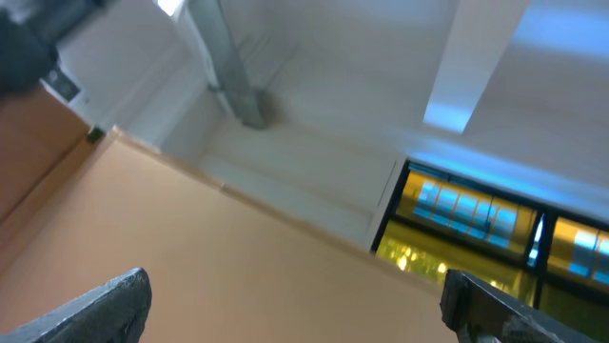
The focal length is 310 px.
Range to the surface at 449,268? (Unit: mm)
2376 mm
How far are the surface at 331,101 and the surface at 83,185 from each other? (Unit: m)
1.994 m
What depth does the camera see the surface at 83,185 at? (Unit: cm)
103.6 cm
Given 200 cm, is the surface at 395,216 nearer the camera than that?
No
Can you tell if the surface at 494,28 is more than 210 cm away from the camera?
No
